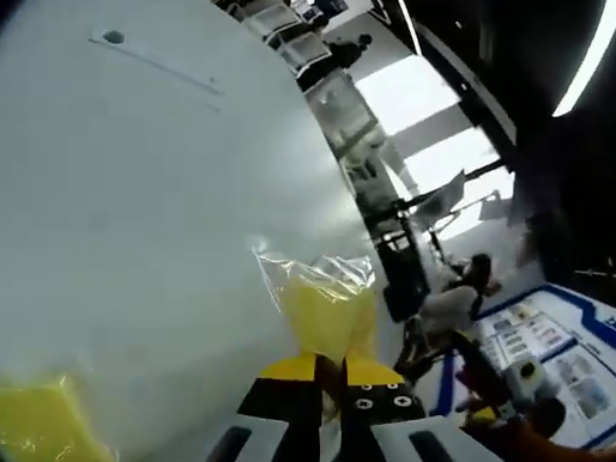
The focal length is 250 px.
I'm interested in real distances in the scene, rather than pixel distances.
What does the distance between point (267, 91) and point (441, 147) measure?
11.563 ft

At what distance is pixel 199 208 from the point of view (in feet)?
0.783

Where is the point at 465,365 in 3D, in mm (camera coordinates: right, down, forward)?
(241, 213, 299)

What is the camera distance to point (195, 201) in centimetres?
23.8

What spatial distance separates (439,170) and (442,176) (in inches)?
4.13

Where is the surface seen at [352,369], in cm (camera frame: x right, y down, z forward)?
(1.7, 5.5, 8.9)

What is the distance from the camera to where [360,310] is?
0.108 meters

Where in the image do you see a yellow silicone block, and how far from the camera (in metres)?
(321, 310), 0.105 metres

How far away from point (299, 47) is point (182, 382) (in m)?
2.628

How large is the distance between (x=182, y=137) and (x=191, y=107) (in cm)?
6.1

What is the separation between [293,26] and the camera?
1864mm

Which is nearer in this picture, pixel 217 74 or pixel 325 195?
pixel 217 74

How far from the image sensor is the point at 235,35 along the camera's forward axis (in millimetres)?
493

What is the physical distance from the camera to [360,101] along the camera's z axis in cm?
118.3

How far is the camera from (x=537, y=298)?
1950 millimetres

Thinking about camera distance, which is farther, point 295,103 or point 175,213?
point 295,103

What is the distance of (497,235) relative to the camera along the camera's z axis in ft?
8.477

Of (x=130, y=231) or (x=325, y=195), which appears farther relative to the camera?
(x=325, y=195)
